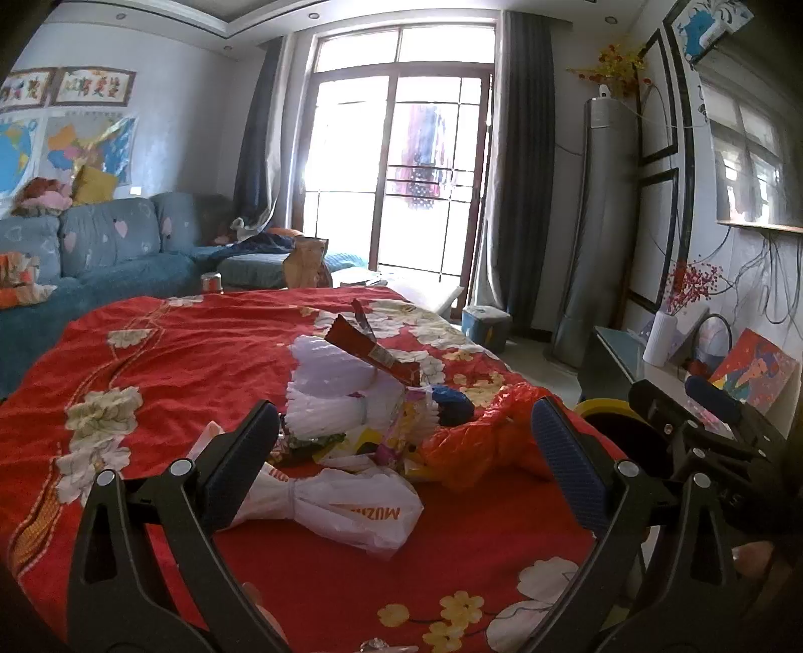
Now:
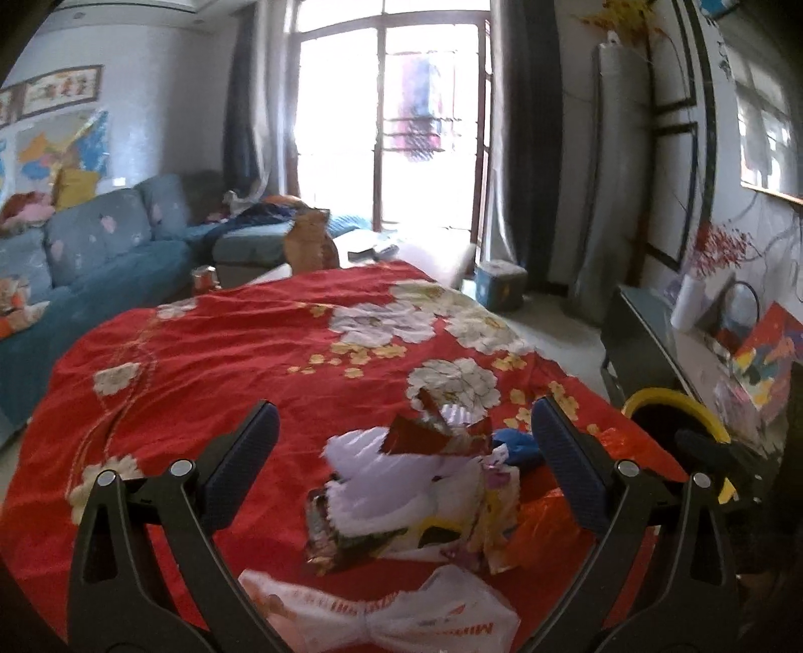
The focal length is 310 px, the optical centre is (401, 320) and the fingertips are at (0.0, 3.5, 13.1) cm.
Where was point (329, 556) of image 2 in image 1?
[280, 452]
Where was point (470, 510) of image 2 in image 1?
[391, 415]
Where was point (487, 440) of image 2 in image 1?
[413, 374]
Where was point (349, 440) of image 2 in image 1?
[310, 341]
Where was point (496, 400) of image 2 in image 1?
[440, 379]
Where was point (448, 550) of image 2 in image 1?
[373, 454]
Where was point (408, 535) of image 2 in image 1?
[346, 446]
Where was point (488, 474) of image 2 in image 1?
[408, 392]
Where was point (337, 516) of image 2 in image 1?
[290, 417]
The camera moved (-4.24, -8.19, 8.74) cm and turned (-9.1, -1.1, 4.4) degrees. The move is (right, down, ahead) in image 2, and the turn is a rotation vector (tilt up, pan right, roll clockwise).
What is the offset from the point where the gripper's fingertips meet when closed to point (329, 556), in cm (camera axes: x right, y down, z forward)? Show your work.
Same point in image 1: (280, 452)
Lens distortion: too large to triangulate
Estimated depth ≈ 16.5 cm
Right of the camera ≈ -5.0 cm
Down from the camera ≈ 16.5 cm
From the fingertips = (right, down, depth) - fingertips = (-5.0, 16.5, 16.5) - (0.0, 3.5, 13.1) = (-5.0, 13.0, 3.4) cm
Is that point where the fingertips would close? no
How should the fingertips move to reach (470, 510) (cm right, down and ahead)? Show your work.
Same point in image 1: (391, 415)
Lens distortion: too large to triangulate
Estimated depth ≈ 16.8 cm
Right of the camera ≈ 4.4 cm
Down from the camera ≈ 12.1 cm
From the fingertips = (right, down, depth) - fingertips = (4.4, 12.1, 16.8) - (0.0, 3.5, 13.1) = (4.4, 8.6, 3.7) cm
Is that point where the fingertips would close? no
